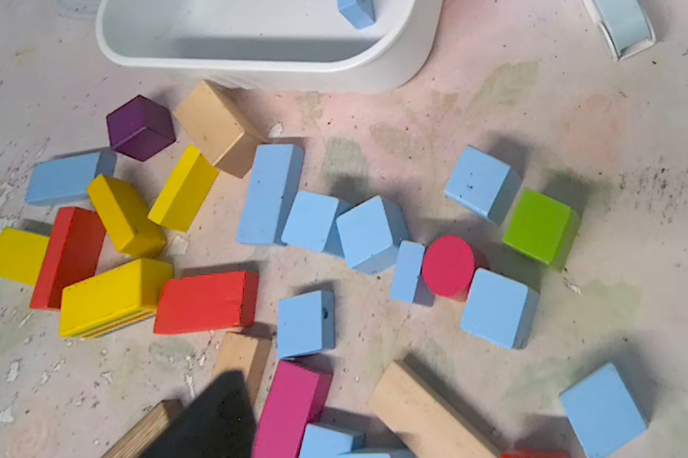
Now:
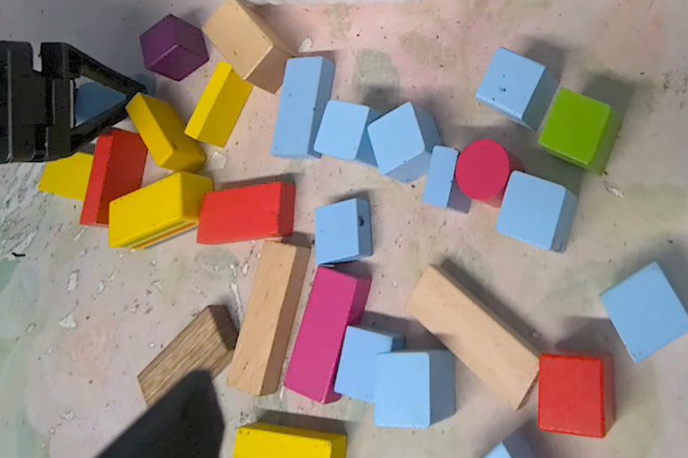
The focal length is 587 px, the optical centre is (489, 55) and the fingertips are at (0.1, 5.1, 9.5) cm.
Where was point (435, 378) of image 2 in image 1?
out of view
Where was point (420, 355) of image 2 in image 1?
[380, 455]
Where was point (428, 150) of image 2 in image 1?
[396, 244]
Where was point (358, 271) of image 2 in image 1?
[319, 365]
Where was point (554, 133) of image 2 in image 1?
[517, 230]
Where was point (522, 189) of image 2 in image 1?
[486, 286]
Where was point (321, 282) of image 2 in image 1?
[282, 376]
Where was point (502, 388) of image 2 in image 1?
out of view
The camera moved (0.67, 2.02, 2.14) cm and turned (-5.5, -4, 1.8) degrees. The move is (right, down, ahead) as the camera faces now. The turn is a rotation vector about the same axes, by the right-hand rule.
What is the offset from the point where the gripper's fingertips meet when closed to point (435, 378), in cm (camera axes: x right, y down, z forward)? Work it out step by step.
In image 1: out of view, so can't triangulate
Depth by eye ~ 28.6 cm
Right of the camera ~ -2.6 cm
Down from the camera ~ 14.7 cm
From the fingertips = (right, down, depth) - fingertips = (-2.6, 14.7, 28.6) - (0.1, 5.1, 9.5) = (-2.7, 9.6, 19.1) cm
Would the fingertips close on that exact spot? no
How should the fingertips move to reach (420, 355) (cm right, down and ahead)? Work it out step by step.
In image 1: (380, 455)
Lens distortion: small, but non-square pixels can throw off triangulation
Depth by eye ~ 28.4 cm
Right of the camera ~ -3.4 cm
Down from the camera ~ 13.5 cm
From the fingertips = (right, down, depth) - fingertips = (-3.4, 13.5, 28.4) - (0.1, 5.1, 9.5) = (-3.5, 8.4, 18.9) cm
Would the fingertips close on that exact spot? no
